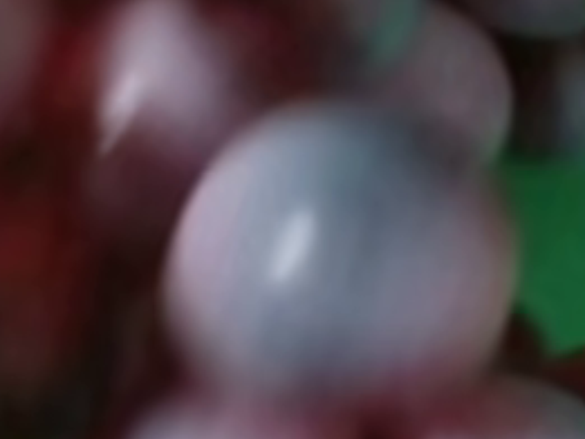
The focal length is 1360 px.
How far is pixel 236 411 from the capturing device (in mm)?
98

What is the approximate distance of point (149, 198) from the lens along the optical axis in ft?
0.330

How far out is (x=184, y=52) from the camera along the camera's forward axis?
10.0cm

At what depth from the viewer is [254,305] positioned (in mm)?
91

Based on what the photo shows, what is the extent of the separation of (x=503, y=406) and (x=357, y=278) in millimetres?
19

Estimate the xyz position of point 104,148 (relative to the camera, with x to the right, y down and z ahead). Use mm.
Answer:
(-13, -5, 99)

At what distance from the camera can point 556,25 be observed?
0.395 feet

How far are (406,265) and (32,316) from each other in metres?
0.026

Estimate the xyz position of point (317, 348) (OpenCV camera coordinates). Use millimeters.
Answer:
(2, 9, 91)

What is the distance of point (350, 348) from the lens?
0.091 m

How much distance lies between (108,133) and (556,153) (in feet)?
0.180

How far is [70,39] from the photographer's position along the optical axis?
100 millimetres

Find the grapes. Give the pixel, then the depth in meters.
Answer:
(330,278), 0.090 meters

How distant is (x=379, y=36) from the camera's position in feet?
0.370

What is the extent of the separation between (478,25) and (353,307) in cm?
4.1
